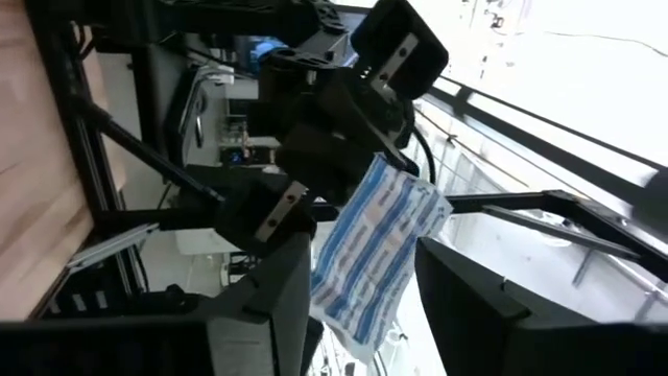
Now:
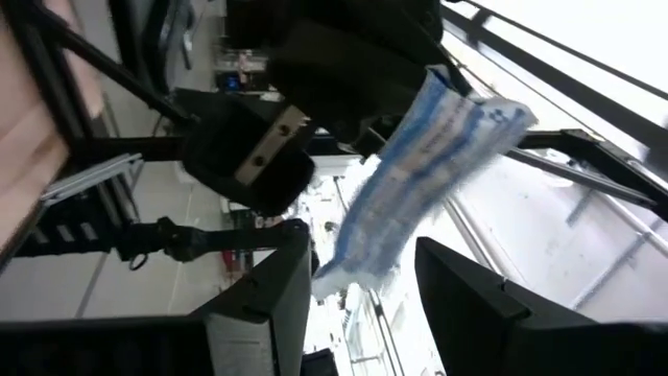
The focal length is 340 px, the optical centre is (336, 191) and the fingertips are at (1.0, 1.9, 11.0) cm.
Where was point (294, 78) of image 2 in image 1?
[296, 163]
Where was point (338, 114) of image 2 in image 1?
[330, 186]
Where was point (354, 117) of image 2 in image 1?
[342, 188]
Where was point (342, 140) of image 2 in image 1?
[334, 204]
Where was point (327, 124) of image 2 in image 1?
[323, 194]
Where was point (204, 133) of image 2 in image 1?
[233, 203]
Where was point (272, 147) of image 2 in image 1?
[282, 212]
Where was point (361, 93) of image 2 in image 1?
[347, 173]
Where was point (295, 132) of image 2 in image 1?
[299, 199]
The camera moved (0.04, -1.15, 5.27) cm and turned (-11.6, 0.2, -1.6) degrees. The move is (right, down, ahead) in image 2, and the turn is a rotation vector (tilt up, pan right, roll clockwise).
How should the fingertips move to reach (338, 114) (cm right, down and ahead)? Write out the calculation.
Same point in image 1: (330, 186)
Lens distortion: small
Without the rotation = (330, 186) rotated by (11.6, -0.2, 1.6) degrees = (330, 116)
Parallax in x = 330 - 338 = -8 px, too small to triangulate
Estimated depth ~ 15.2 cm
Right of the camera = (x - centre x) * depth / focal length = (338 - 336) * 15.2 / 340 = 0.1 cm
Down from the camera = (y - centre y) * depth / focal length = (114 - 191) * 15.2 / 340 = -3.4 cm
From the fingertips = (right, down, depth) - fingertips = (0.1, -3.4, 15.2) - (1.0, 1.9, 11.0) = (-0.9, -5.3, 4.2) cm
Between the fingers? no
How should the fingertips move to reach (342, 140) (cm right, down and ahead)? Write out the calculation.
Same point in image 1: (334, 204)
Lens distortion: small
Without the rotation = (334, 204) rotated by (11.6, -0.2, 1.6) degrees = (333, 135)
Parallax in x = 333 - 342 = -9 px, too small to triangulate
Estimated depth ~ 16.3 cm
Right of the camera = (x - centre x) * depth / focal length = (342 - 336) * 16.3 / 340 = 0.3 cm
Down from the camera = (y - centre y) * depth / focal length = (140 - 191) * 16.3 / 340 = -2.4 cm
From the fingertips = (right, down, depth) - fingertips = (0.3, -2.4, 16.3) - (1.0, 1.9, 11.0) = (-0.7, -4.3, 5.3) cm
Between the fingers? no
